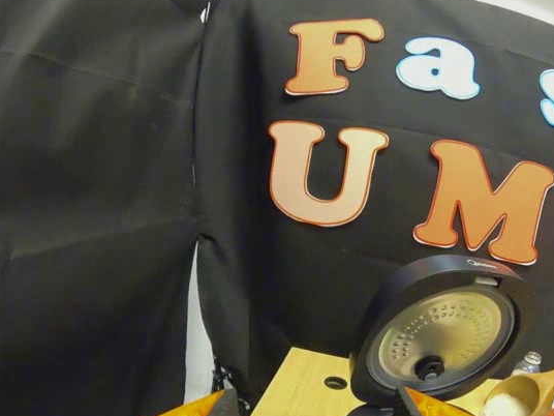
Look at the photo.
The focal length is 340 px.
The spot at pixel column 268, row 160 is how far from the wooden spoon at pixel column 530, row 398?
89.5 cm

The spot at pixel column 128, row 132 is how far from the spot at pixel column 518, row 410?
90.3 cm

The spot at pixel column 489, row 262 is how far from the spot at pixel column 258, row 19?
106.4 cm

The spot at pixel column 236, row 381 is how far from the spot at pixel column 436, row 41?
147.7 cm

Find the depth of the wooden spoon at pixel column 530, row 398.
19.9 cm

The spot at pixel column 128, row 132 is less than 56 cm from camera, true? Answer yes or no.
no

